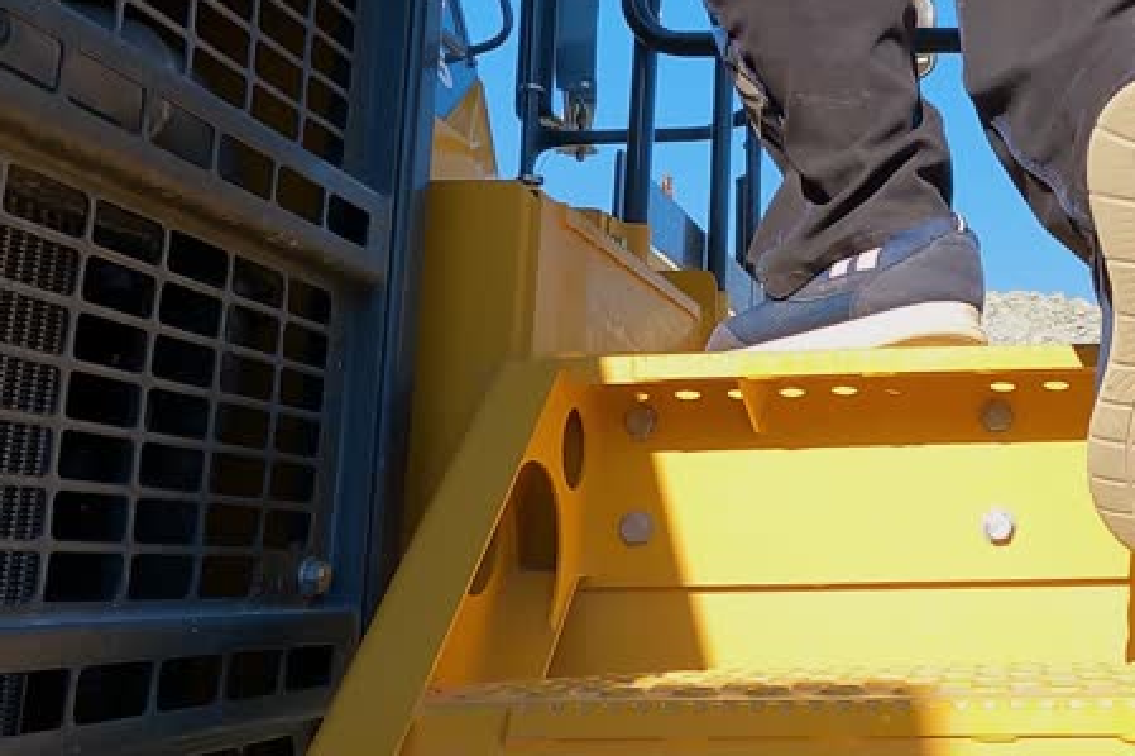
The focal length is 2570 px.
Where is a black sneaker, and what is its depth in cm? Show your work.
Position in the image: (875, 299)
Endpoints: (709, 345), (982, 271)
Size in the image = sqrt((982 - 709)^2 + (345 - 271)^2) = 283 px
Actual size ≈ 18.9 cm
Distance = focal length * actual size / size in the image = 2570 * 18.9 / 283 = 171.6 cm
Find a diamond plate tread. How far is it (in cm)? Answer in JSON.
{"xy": [1030, 701], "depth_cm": 143.0}
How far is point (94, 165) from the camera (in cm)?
151.6
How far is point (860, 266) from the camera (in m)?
1.718
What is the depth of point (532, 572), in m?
1.688
